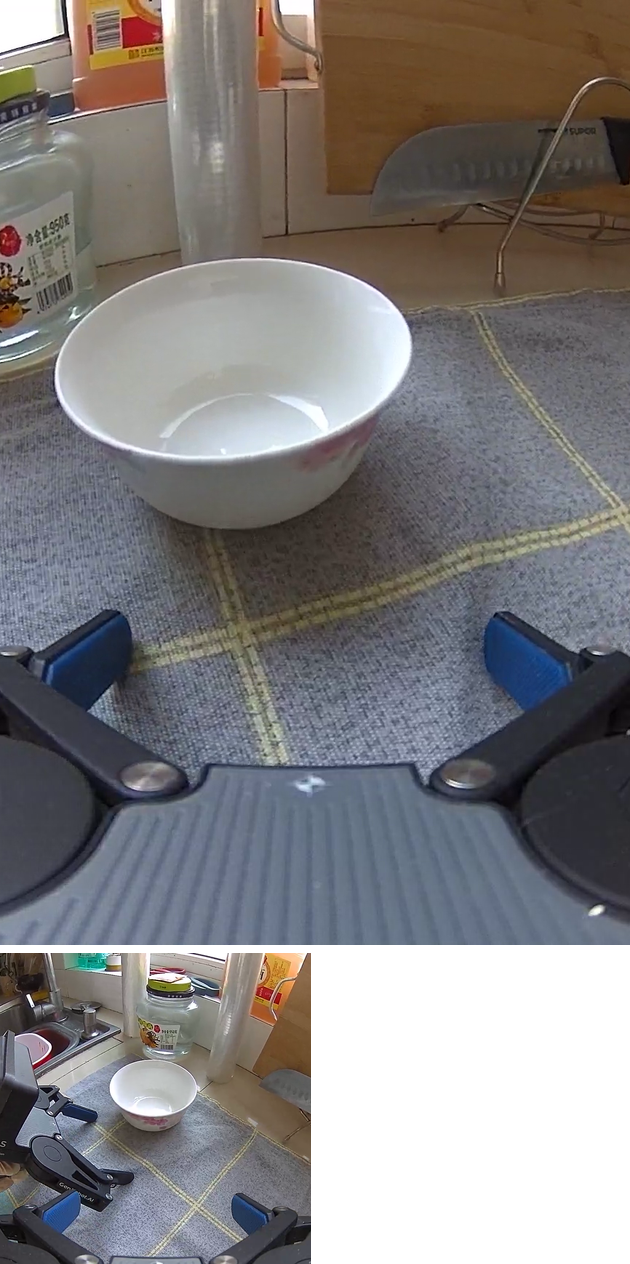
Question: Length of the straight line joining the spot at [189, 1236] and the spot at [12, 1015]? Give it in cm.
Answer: Approx. 92.6 cm

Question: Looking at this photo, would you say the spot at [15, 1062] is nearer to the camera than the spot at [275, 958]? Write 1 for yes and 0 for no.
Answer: 1

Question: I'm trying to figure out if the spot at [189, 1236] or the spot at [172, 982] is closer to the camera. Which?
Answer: The spot at [189, 1236]

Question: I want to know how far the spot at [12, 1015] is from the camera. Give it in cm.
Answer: Approx. 73.6 cm

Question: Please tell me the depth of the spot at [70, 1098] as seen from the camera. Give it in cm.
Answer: Approx. 34.5 cm

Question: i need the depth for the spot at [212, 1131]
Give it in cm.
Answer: Approx. 31.1 cm

